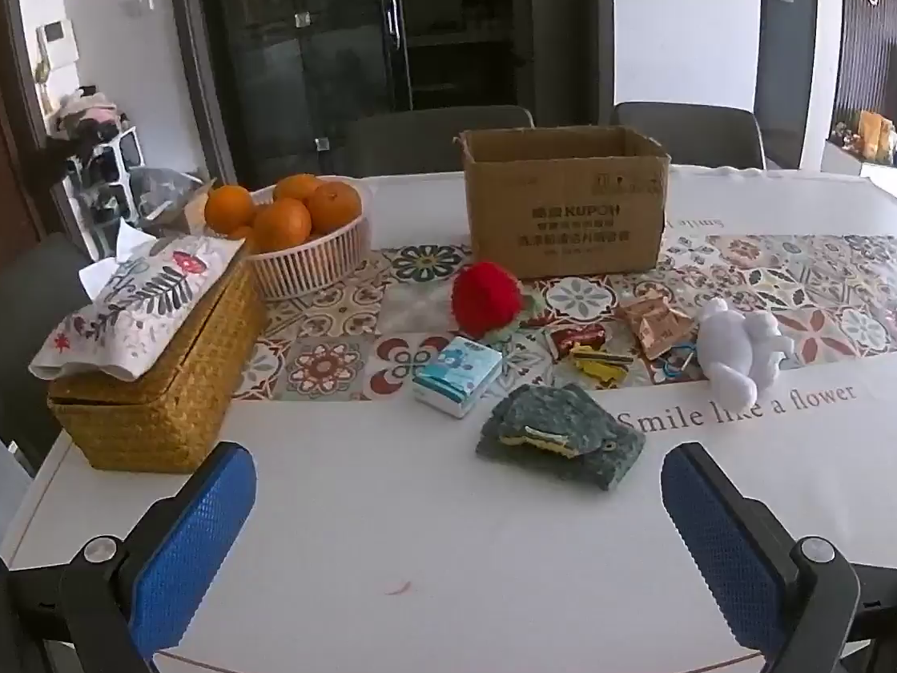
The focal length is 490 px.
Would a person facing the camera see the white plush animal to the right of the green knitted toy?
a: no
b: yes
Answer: a
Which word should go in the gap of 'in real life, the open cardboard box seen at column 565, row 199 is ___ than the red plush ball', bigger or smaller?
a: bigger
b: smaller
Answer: a
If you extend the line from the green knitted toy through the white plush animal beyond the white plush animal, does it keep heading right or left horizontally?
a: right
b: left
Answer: a
